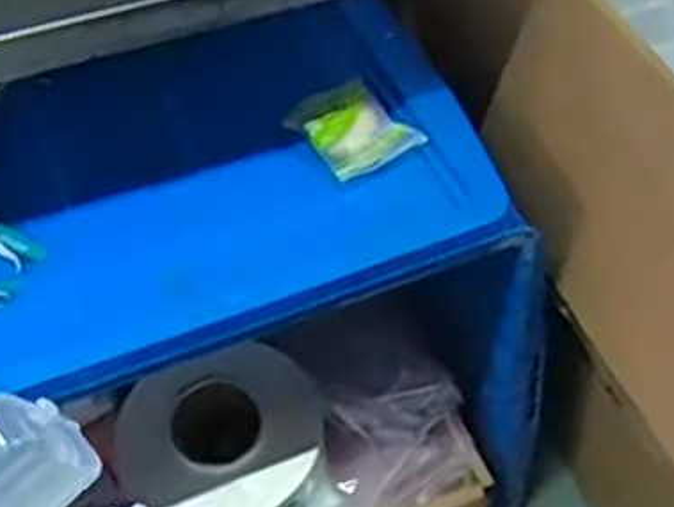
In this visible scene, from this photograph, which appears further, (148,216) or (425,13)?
(425,13)

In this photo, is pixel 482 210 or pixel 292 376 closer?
pixel 482 210

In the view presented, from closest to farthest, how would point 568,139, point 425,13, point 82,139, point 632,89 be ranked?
point 632,89 → point 568,139 → point 82,139 → point 425,13

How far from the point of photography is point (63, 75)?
0.876 metres

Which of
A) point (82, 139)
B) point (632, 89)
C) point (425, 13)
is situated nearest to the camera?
point (632, 89)

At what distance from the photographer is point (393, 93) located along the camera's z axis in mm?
817

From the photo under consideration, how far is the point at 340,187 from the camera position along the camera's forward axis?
2.471ft

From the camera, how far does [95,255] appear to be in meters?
0.737

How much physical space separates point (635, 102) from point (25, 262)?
43.3cm

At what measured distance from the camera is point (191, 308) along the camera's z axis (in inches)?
28.01

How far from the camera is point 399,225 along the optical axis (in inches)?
28.48

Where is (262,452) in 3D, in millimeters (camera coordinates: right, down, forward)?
(-68, 181, 928)

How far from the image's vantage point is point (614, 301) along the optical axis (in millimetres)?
692

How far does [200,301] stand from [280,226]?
7.9cm

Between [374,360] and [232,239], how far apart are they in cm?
26.5

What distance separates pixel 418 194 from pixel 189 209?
168 millimetres

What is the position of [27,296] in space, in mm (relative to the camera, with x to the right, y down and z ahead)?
(-215, 30, 719)

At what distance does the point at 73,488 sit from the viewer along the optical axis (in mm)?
341

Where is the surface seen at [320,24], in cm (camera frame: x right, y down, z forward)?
(-1.4, -20.0, 90.0)

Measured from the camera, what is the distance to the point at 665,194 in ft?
2.012

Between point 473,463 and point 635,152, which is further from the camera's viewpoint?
point 473,463

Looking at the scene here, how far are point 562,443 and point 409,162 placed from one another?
43.3 centimetres

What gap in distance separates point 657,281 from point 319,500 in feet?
1.396
